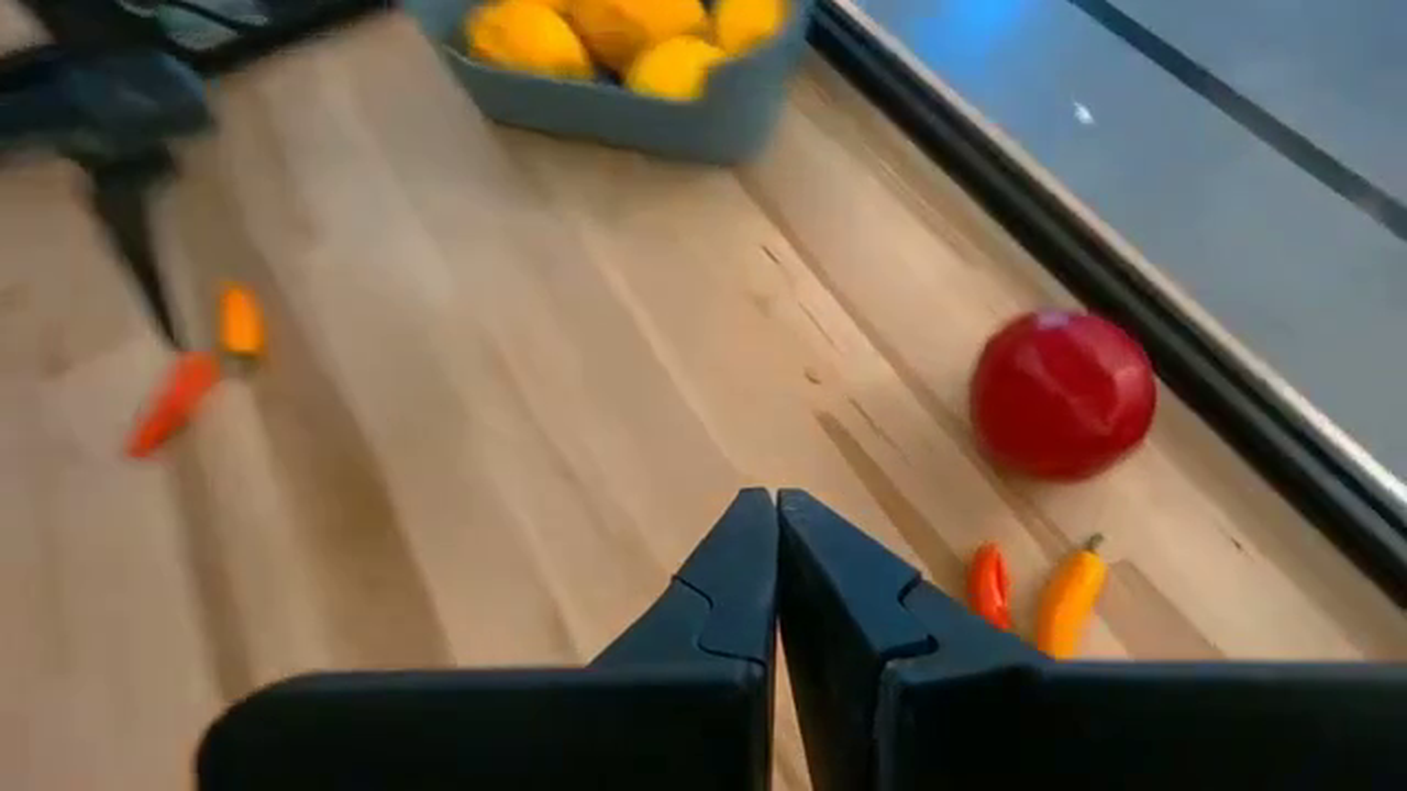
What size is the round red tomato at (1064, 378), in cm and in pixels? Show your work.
True size ≈ 6.4 cm
Edge pixels: (1051, 478), (1074, 313)
Size in pixels = √((1074 - 1051)² + (478 - 313)²) = 167 px
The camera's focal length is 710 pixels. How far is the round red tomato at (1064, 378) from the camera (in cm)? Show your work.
Depth = focal length × true size / size in pixels = 710 × 6.4 / 167 = 27.2 cm
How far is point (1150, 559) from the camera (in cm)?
28.0
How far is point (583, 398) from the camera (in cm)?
32.8
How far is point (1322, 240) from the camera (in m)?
1.42
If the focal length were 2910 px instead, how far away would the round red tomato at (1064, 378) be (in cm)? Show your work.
Depth = focal length × true size / size in pixels = 2910 × 6.4 / 167 = 111.5 cm
